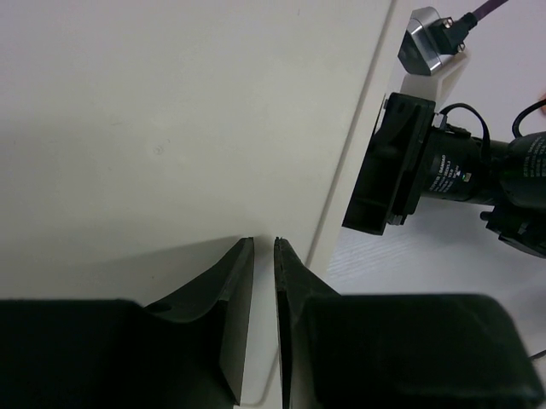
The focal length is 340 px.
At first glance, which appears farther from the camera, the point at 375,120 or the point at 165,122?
the point at 375,120

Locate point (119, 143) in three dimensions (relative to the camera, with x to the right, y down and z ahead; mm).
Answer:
(-62, -24, 131)

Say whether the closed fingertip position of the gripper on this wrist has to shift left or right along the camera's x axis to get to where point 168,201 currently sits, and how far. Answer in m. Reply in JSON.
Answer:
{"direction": "left", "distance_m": 0.038}

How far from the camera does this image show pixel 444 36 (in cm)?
22.4

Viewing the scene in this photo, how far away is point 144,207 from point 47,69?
6.1 cm

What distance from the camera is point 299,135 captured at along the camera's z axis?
15.4cm

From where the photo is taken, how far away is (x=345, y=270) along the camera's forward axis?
1.148ft

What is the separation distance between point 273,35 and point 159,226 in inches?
3.74

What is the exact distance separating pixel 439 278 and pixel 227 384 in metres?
0.371

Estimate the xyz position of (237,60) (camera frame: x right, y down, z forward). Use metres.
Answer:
(-0.016, -0.061, 0.140)

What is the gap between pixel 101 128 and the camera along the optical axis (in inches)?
5.05

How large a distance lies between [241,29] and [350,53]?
2.04 inches

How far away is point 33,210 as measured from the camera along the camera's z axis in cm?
12.5

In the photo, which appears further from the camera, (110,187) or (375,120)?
(375,120)

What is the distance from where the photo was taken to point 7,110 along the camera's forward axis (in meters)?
0.118

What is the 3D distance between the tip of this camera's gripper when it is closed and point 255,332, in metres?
0.044

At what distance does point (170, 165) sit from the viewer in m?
0.138

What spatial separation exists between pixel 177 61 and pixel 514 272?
471 millimetres

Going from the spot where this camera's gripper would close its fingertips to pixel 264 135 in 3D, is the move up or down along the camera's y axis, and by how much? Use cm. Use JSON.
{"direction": "up", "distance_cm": 4.9}

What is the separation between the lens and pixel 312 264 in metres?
0.162

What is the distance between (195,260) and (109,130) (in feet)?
0.209

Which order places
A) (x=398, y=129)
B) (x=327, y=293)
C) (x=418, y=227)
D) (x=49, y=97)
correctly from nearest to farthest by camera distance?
(x=327, y=293) < (x=49, y=97) < (x=398, y=129) < (x=418, y=227)

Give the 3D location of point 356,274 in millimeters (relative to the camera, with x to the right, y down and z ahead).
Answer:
(85, 75, 355)

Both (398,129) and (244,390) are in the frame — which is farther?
(398,129)

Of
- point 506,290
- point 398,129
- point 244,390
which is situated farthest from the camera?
point 506,290

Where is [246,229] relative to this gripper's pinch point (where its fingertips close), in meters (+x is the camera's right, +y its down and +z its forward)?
(-0.007, -0.007, 0.004)

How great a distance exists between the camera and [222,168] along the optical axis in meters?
0.145
